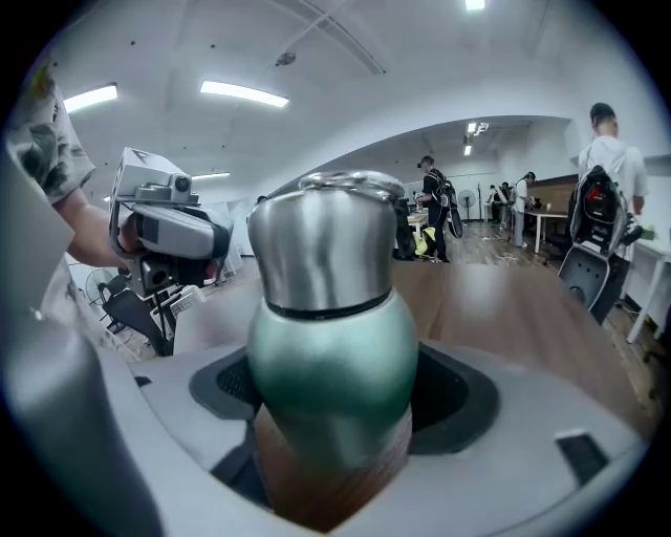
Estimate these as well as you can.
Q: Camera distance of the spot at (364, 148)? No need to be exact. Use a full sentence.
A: The spot at (364, 148) is at a depth of 2.6 m.
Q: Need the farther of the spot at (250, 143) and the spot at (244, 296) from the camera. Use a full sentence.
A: Looking at the spot at (250, 143) and the spot at (244, 296), the one further back is the spot at (250, 143).
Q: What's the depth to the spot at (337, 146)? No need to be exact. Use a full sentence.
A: In this image, the depth of the spot at (337, 146) is roughly 2.9 m.
